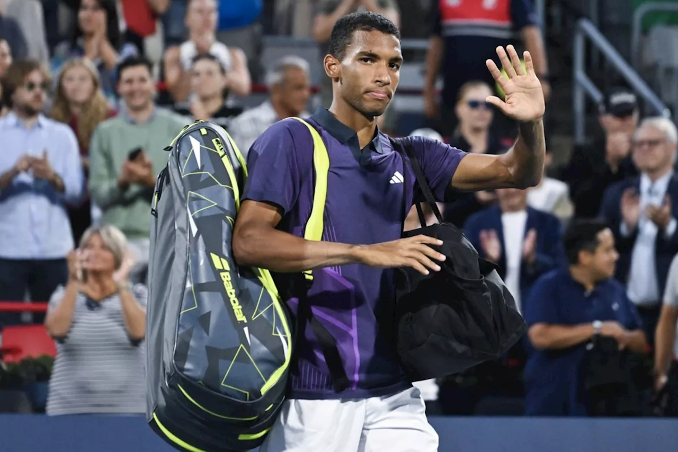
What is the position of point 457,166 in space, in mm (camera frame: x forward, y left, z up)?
(6844, -363, 184)

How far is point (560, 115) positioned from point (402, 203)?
13.3m

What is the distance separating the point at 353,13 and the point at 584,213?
8462mm

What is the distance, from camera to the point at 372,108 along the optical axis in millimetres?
6445

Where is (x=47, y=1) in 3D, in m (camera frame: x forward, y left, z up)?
(17.47, 2.28, 1.76)

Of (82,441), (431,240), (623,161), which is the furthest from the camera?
(623,161)

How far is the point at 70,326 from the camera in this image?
39.1 feet

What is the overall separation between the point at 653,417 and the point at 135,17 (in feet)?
23.9

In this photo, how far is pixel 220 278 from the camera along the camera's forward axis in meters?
5.96

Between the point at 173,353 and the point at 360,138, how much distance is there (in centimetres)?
105

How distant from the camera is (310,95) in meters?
16.4

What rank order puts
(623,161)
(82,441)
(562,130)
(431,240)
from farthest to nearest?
(562,130) > (623,161) > (82,441) > (431,240)

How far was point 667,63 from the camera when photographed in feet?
63.9

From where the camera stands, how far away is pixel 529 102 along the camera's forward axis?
21.2ft

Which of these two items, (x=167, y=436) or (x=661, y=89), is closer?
(x=167, y=436)

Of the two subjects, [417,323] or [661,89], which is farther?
[661,89]

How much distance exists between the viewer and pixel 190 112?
15.2 metres

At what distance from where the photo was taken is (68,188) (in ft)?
46.1

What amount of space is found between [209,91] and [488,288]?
8692 millimetres

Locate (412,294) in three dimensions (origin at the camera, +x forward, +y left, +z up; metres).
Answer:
(6.34, -0.21, -0.20)

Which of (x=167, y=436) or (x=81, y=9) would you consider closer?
(x=167, y=436)

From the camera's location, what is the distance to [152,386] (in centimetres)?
618

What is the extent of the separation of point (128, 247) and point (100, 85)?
10.5 feet
